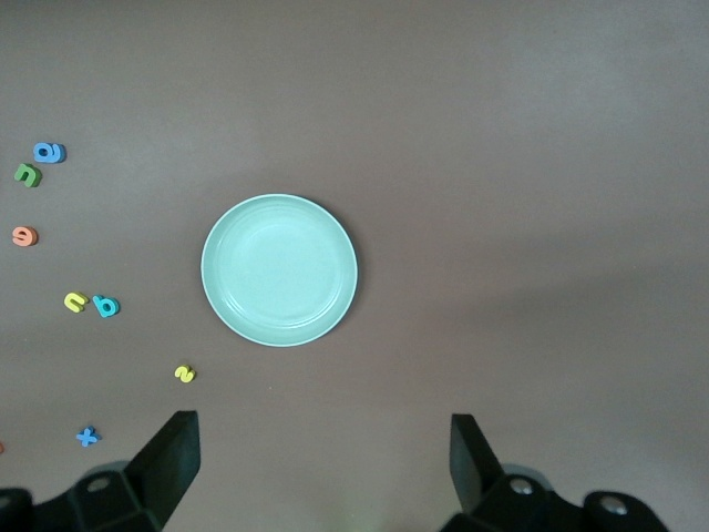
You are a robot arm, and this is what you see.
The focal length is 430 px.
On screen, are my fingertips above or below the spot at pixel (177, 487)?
Above
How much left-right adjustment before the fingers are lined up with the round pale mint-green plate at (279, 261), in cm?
Left 8.7 cm
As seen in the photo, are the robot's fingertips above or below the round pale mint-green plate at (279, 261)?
Below
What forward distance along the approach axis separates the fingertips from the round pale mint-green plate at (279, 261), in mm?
Approx. 405 mm
